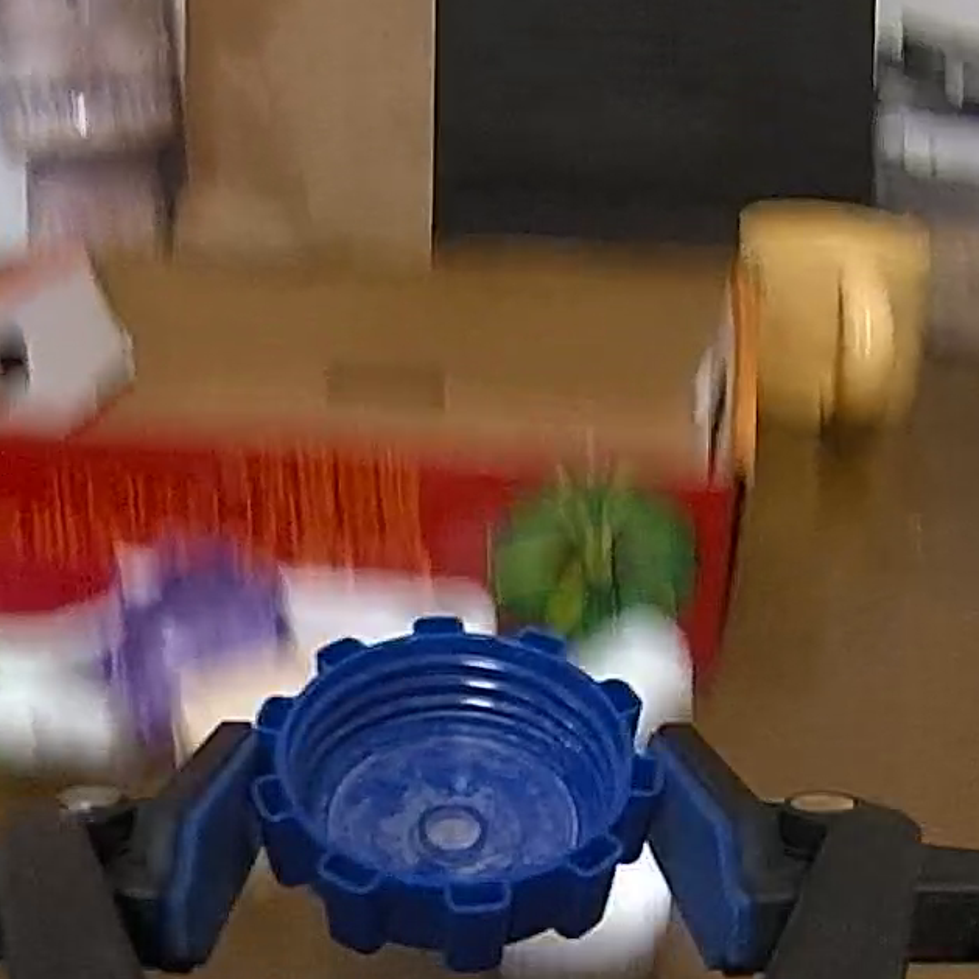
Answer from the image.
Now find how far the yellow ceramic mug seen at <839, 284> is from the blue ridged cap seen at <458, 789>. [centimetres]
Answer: 41.6
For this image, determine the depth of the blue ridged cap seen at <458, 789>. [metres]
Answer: 0.138
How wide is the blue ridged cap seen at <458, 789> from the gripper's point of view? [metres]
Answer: 0.044
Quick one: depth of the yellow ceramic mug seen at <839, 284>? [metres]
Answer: 0.497
